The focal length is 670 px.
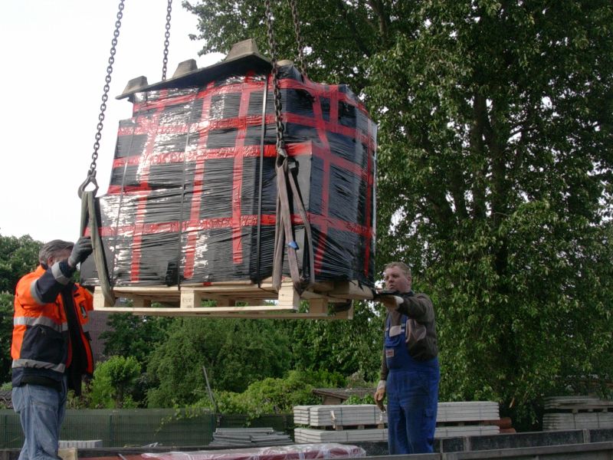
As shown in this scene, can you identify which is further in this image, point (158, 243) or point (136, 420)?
point (136, 420)

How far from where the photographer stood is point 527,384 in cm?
1355

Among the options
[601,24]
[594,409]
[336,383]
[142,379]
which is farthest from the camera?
[142,379]

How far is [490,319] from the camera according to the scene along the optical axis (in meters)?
12.7

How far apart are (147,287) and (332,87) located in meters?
2.02

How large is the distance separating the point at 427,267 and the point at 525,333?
2349mm

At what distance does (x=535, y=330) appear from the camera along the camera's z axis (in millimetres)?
13406

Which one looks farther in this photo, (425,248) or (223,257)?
(425,248)

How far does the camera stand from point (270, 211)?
459 centimetres

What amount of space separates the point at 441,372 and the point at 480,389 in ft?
3.49

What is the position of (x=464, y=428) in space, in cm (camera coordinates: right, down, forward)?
(301, 377, 1273)

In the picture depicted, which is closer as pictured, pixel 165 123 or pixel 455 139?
pixel 165 123

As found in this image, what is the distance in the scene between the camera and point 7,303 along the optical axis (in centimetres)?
3947

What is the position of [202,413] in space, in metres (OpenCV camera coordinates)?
(-3.01, 5.33, 19.42)

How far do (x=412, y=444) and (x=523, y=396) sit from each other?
10.1 metres

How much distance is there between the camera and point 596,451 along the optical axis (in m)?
4.86

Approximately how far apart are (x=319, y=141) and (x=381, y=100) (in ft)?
29.2

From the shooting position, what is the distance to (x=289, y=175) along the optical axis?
444 cm

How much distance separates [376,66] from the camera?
44.2ft

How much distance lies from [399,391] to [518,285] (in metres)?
8.16

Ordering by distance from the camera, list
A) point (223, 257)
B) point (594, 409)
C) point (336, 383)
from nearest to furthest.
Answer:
1. point (223, 257)
2. point (594, 409)
3. point (336, 383)

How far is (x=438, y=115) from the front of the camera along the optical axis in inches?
503

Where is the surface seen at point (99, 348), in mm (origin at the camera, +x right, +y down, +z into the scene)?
(-17744, 10135, 57281)
